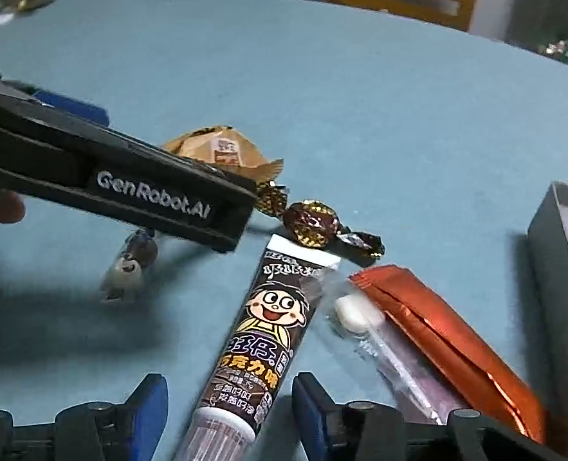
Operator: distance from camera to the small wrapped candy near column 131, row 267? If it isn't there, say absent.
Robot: around 20.2 centimetres
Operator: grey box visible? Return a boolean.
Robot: true
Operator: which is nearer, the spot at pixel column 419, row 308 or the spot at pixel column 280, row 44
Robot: the spot at pixel column 419, row 308
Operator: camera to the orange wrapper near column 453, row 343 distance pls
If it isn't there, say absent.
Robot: around 17.6 centimetres
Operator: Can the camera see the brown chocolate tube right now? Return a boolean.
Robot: true
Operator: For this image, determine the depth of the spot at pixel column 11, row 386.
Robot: around 16.0 centimetres
